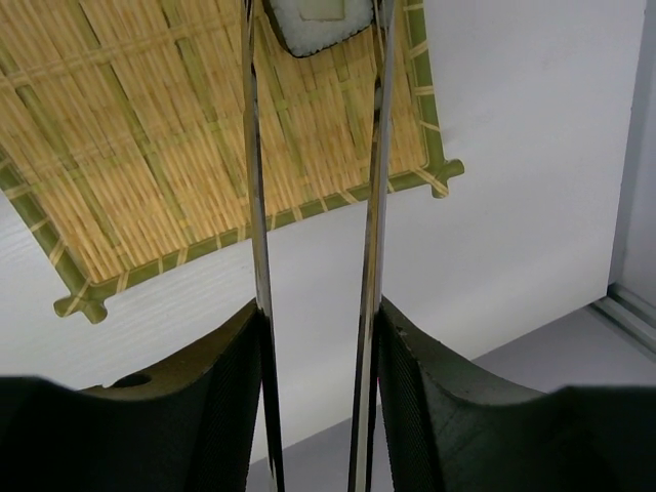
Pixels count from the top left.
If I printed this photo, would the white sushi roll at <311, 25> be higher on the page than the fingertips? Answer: Yes.
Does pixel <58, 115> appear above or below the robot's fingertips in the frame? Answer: In the frame, pixel <58, 115> is above the robot's fingertips.
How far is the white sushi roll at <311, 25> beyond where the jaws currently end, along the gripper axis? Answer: Roughly 9.6 cm ahead of the tips.
